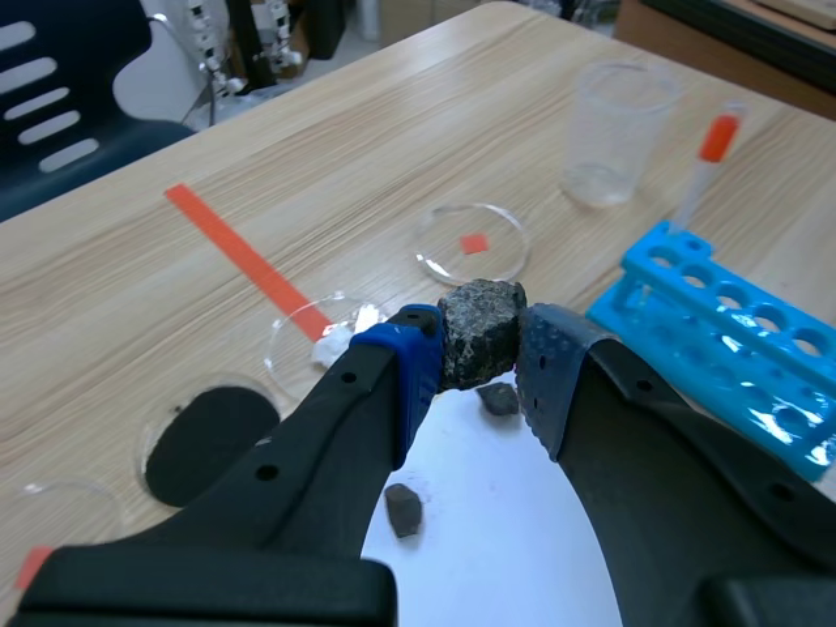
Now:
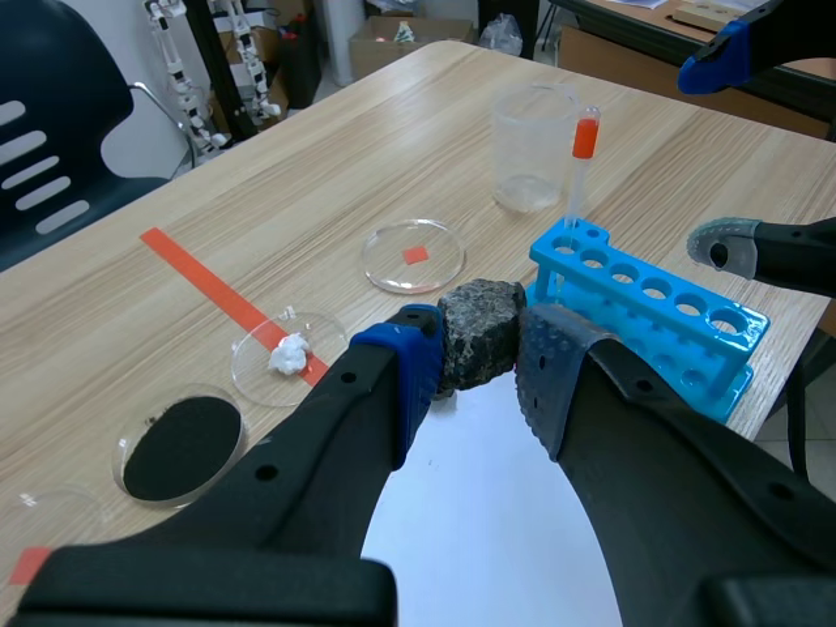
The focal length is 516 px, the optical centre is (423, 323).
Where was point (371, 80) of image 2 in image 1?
[419, 39]
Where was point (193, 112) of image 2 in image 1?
[210, 53]
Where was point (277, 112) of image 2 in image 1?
[297, 61]
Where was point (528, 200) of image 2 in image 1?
[598, 193]
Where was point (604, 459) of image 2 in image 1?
on the gripper
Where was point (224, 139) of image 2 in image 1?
[240, 84]
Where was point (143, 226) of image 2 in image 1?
[168, 181]
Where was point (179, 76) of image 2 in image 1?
[197, 12]
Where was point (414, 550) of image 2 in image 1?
[475, 590]
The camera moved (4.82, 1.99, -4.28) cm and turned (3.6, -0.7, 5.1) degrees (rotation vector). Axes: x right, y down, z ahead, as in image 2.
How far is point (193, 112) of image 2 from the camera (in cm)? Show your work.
Match in image 1: (210, 53)
Lens distortion: small
Corrected for the turn = (210, 53) rotated by (-3.6, 0.7, -5.1) degrees = (202, 113)
Disparity in x = 202 − 193 = 9 px, too small to triangulate
Depth ≈ 180.1 cm
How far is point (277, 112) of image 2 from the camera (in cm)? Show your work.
Match in image 1: (297, 61)
Lens distortion: small
Corrected for the turn = (297, 61) rotated by (-3.6, 0.7, -5.1) degrees = (286, 113)
Disparity in x = 286 − 277 = 9 px, too small to triangulate
Depth ≈ 207.1 cm
